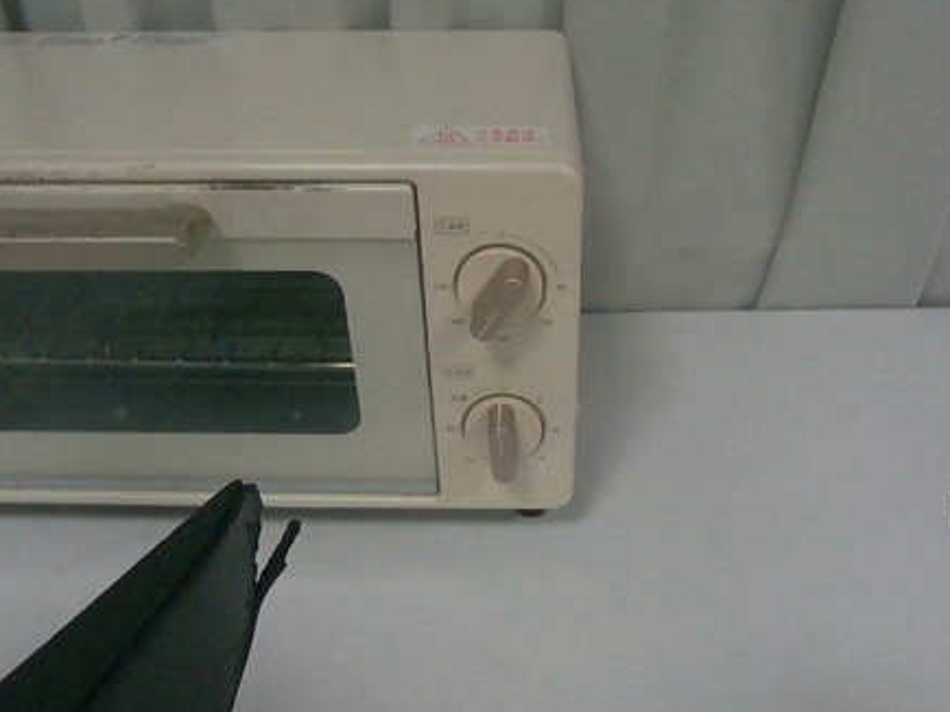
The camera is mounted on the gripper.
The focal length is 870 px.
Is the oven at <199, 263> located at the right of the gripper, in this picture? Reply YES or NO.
NO
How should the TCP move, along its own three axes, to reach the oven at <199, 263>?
left by 0.132 m / down by 0.096 m / forward by 0.233 m
